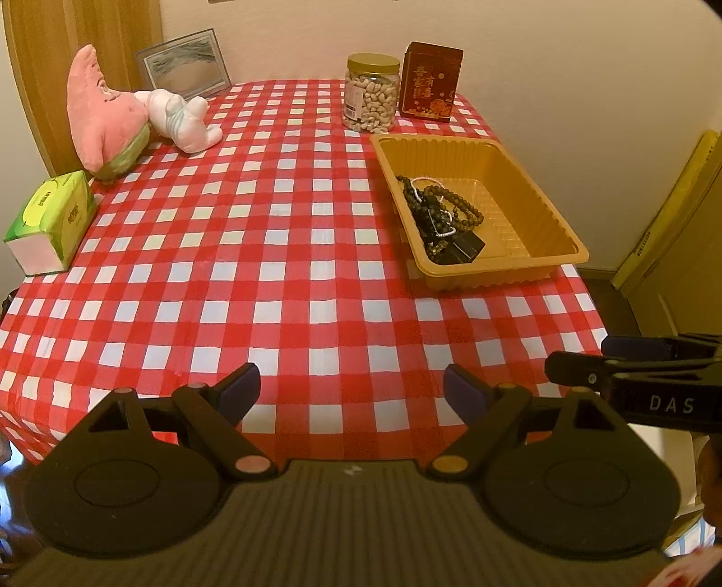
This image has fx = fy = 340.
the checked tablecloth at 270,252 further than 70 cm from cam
Nope.

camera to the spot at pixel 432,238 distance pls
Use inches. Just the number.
13.7

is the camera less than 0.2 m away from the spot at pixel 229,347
Nope.

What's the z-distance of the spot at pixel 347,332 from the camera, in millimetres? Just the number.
316

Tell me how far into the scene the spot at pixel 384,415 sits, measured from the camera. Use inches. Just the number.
10.5

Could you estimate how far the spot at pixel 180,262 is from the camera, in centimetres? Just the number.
35.7

